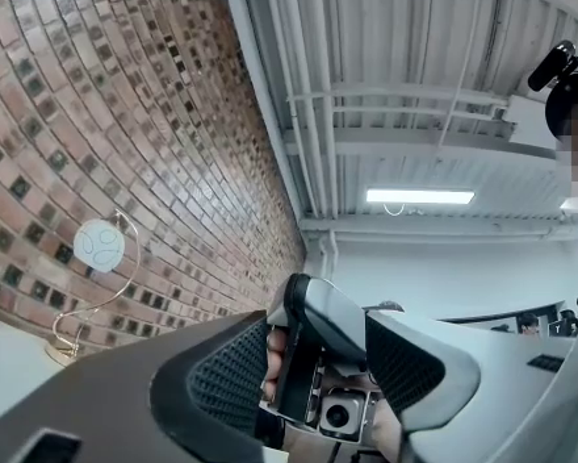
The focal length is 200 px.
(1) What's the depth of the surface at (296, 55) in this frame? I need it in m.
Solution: Approximately 1.07 m.
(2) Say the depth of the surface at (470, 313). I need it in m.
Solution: 2.25 m.
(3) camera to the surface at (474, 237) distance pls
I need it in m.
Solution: Roughly 2.45 m from the viewpoint.
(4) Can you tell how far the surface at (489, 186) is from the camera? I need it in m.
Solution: Close to 1.93 m.
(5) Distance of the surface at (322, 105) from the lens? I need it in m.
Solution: That's 1.46 m.
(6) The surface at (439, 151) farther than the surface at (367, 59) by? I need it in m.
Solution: It's 0.31 m farther away.
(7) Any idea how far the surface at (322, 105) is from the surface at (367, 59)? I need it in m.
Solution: Around 0.61 m, point to point.
